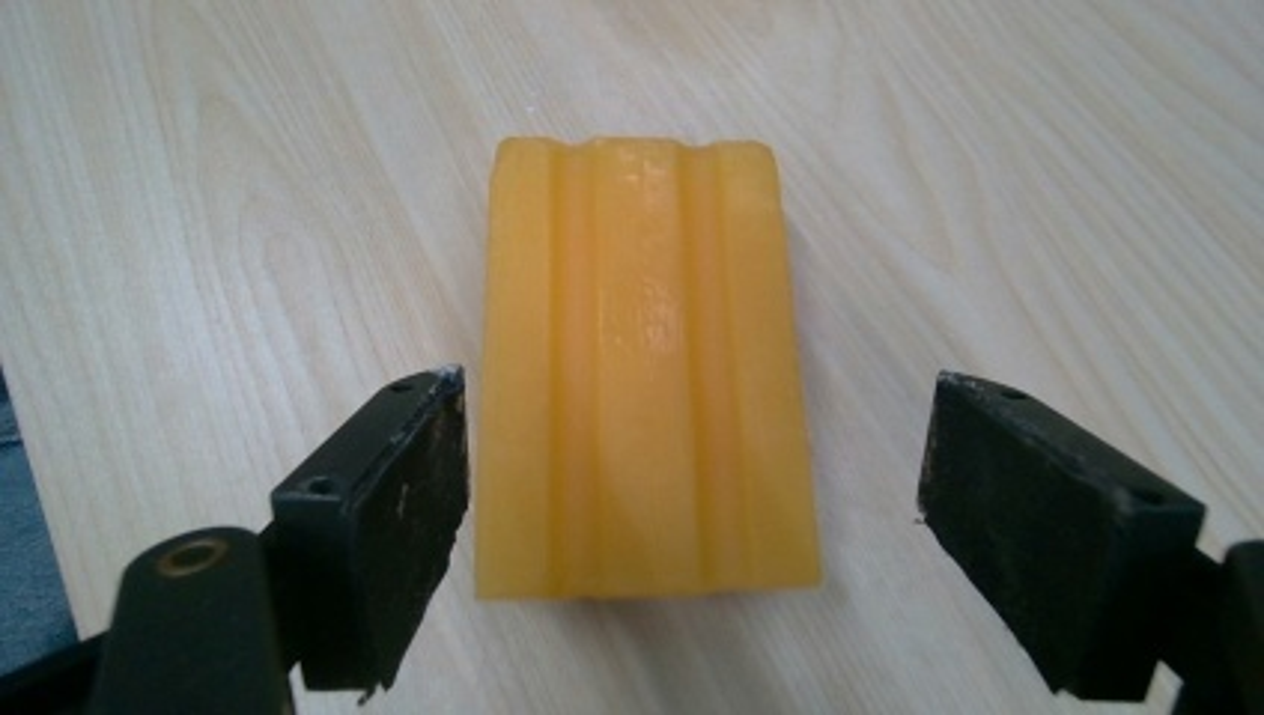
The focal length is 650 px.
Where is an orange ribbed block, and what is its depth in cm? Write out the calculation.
Position in the image: (642, 484)
Endpoints: (638, 141), (648, 594)
Span in pixels = √((648 − 638)² + (594 − 141)²) = 453 px
Physical span ≈ 10.3 cm
Depth = focal length × physical span / span in pixels = 650 × 10.3 / 453 = 14.8 cm
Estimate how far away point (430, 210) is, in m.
0.183
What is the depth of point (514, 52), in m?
0.200
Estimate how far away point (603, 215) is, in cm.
15.0
